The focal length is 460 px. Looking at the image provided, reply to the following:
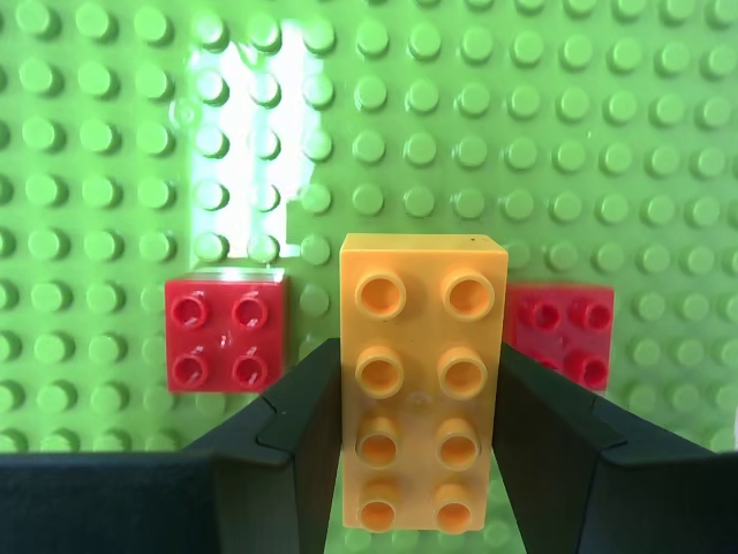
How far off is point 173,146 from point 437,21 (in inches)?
3.65

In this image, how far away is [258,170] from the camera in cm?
14.6

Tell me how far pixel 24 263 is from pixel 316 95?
0.109m

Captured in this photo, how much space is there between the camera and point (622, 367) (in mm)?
161

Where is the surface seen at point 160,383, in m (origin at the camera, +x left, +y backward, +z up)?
(0.073, -0.152, -0.036)

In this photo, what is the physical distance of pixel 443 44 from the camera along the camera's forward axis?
144mm

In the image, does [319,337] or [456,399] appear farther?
[319,337]

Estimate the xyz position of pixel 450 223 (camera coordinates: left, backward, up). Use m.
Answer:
(-0.024, -0.151, 0.018)

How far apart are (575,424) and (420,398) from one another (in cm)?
3.5

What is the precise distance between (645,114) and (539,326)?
0.266 ft

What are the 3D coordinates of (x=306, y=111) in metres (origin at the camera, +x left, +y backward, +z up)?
(0.022, -0.145, 0.053)

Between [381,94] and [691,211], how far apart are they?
4.45 inches

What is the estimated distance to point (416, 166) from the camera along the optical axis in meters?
0.148

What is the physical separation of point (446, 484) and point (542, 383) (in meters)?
0.036

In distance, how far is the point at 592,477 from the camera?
0.199ft

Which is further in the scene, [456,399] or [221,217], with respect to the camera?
[221,217]

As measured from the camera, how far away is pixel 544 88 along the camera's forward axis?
148 millimetres

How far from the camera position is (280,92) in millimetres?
144

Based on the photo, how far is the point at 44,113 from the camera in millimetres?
140

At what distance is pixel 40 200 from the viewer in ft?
0.466
